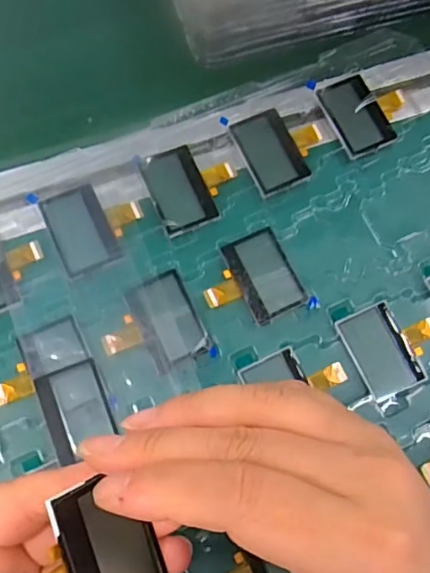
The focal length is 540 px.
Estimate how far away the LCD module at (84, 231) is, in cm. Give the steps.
Edge pixels: (65, 191), (97, 268)
Physical size ≈ 4.4 cm
Apparent size = √((97 - 65)² + (268 - 191)²) = 83 px
Distance = focal length × physical size / apparent size = 540 × 4.4 / 83 = 28.6 cm
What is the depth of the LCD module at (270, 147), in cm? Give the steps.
Edge pixels: (252, 115), (289, 187)
Physical size ≈ 4.5 cm
Apparent size = √((289 - 252)² + (187 - 115)²) = 81 px
Distance = focal length × physical size / apparent size = 540 × 4.5 / 81 = 30.0 cm
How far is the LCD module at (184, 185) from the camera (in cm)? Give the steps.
Edge pixels: (161, 152), (195, 226)
Physical size ≈ 4.4 cm
Apparent size = √((195 - 161)² + (226 - 152)²) = 81 px
Distance = focal length × physical size / apparent size = 540 × 4.4 / 81 = 29.3 cm
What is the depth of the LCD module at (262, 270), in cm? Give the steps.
Edge pixels: (207, 303), (288, 261)
Physical size ≈ 4.8 cm
Apparent size = √((288 - 207)² + (303 - 261)²) = 91 px
Distance = focal length × physical size / apparent size = 540 × 4.8 / 91 = 28.5 cm
